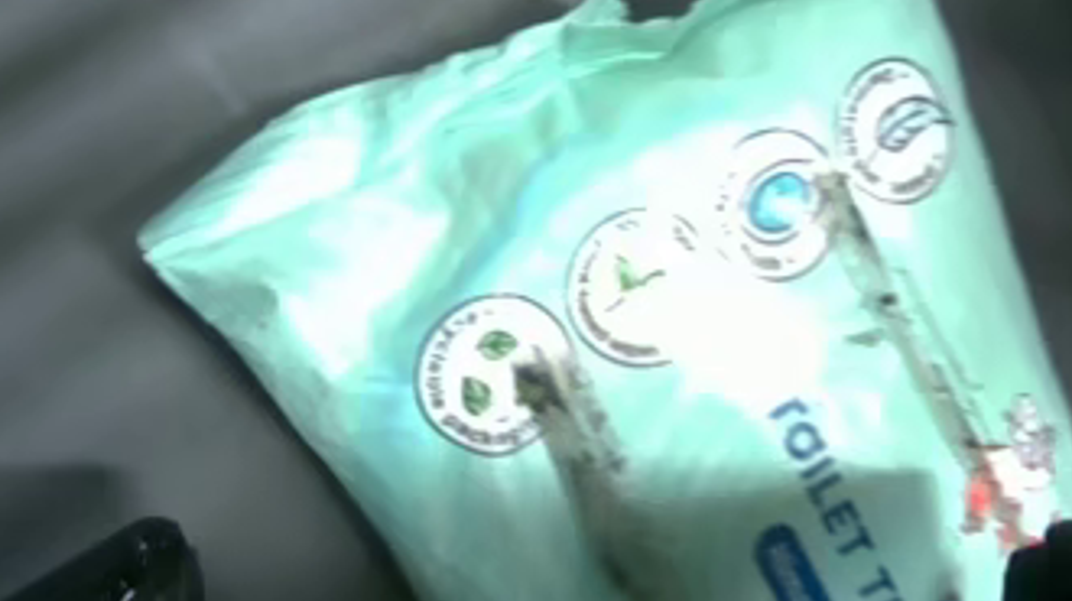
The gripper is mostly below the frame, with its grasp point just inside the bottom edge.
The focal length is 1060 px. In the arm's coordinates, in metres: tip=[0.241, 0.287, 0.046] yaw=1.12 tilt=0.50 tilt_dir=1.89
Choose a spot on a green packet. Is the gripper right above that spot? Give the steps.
Green packet: at (602, 277)
Where the gripper would land: (600, 556)
Error right in the picture ≈ 0.001 m
Error up in the picture ≈ 0.026 m
Picture right, in the arm's axes = (cos(yaw), sin(yaw)) = (cos(1.12), sin(1.12)) = (0.436, 0.900)
Picture up, in the arm's axes = (-sin(yaw), cos(yaw)) = (-0.900, 0.436)
Move = error right × picture right + error up × picture up = 0.001 × (0.436, 0.900) + 0.026 × (-0.900, 0.436) = (-0.023, 0.012) m
New position = tip + move = (0.241, 0.287) + (-0.023, 0.012) = (0.218, 0.299) m
Length of the move = √((-0.023)² + 0.012²) = 0.026 m
Lined up (within 0.02 m)? 0.026 ≥ 0.02, so no
